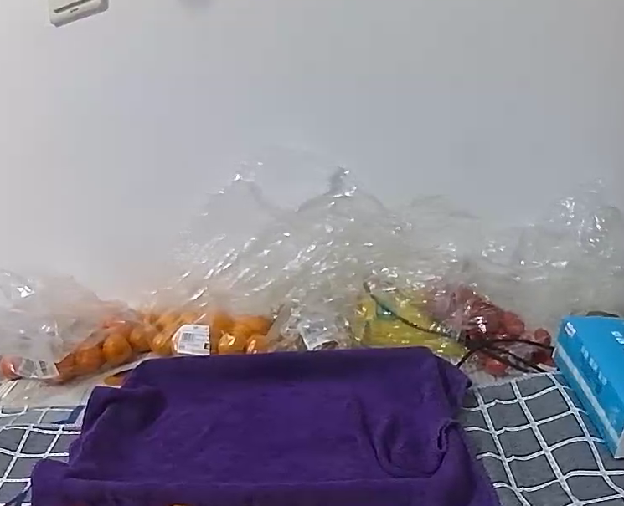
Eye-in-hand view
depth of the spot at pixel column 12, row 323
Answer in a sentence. The camera is 526 millimeters from the spot at pixel column 12, row 323.
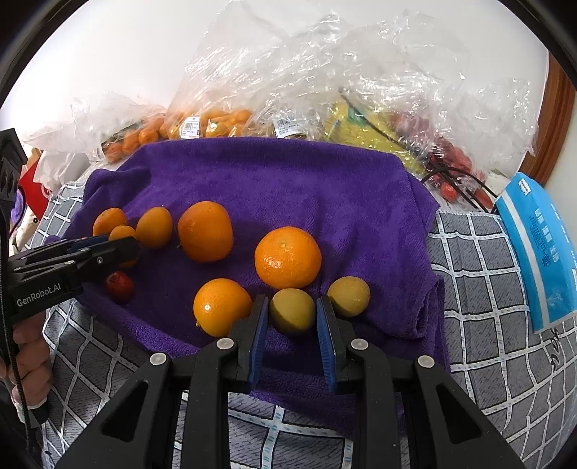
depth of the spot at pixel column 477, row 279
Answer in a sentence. The camera is 140 millimeters from the spot at pixel column 477, row 279.
